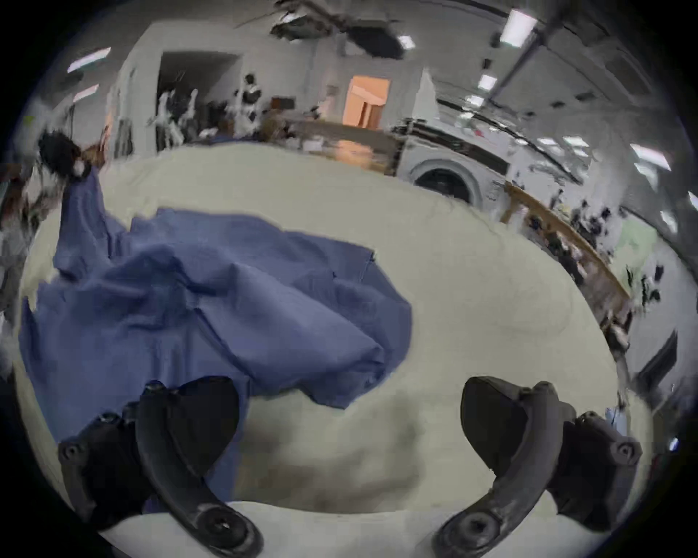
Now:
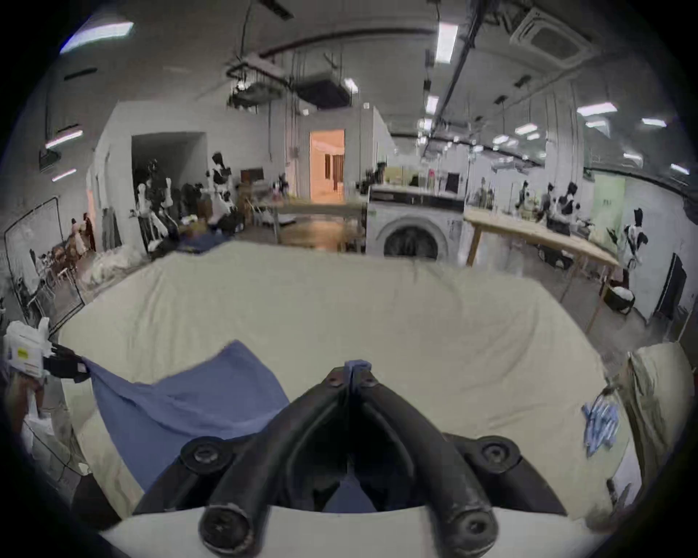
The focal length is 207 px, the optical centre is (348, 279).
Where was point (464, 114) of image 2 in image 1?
[516, 104]
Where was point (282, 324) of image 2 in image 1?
[287, 200]
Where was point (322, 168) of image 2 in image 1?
[357, 114]
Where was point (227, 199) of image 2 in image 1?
[252, 121]
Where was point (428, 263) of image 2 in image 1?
[465, 205]
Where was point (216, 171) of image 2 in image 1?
[246, 90]
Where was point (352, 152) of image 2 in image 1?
[393, 105]
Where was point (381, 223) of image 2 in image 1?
[417, 158]
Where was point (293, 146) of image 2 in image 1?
[331, 85]
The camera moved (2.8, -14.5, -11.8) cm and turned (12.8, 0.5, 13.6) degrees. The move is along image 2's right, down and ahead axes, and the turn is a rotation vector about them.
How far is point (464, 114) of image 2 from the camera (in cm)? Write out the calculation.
In image 1: (516, 104)
Lens distortion: too large to triangulate
Depth ~ 507.8 cm
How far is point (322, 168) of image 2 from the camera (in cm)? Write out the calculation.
In image 1: (357, 114)
Lens distortion: too large to triangulate
Depth ~ 593.3 cm
